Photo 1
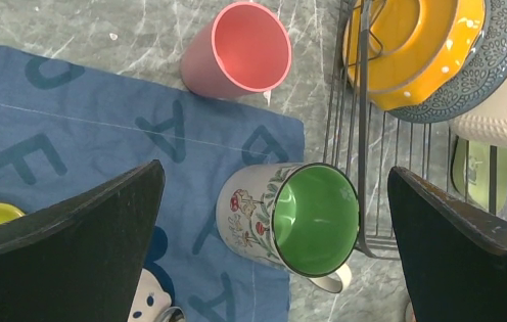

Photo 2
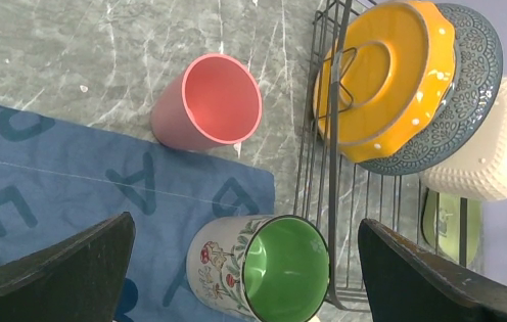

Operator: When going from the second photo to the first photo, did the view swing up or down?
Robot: Down
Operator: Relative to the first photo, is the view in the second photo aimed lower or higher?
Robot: Higher
